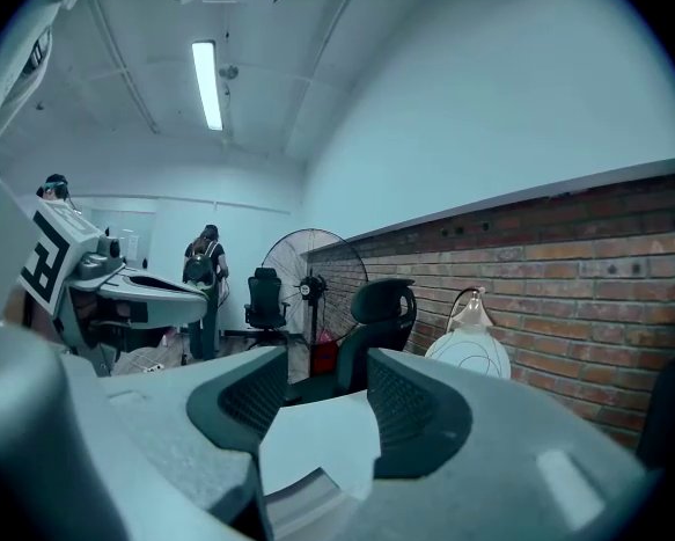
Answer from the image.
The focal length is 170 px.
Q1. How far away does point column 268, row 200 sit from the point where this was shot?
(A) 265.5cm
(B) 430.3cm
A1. A

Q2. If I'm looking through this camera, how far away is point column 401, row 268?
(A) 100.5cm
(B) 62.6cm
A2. A

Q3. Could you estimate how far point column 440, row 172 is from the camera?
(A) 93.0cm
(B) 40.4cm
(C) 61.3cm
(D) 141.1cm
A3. C

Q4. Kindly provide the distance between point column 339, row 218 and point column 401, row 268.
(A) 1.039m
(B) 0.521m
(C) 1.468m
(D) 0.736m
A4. D

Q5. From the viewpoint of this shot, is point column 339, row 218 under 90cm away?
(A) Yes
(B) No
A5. B

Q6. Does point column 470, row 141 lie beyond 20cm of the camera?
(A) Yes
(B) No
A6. A

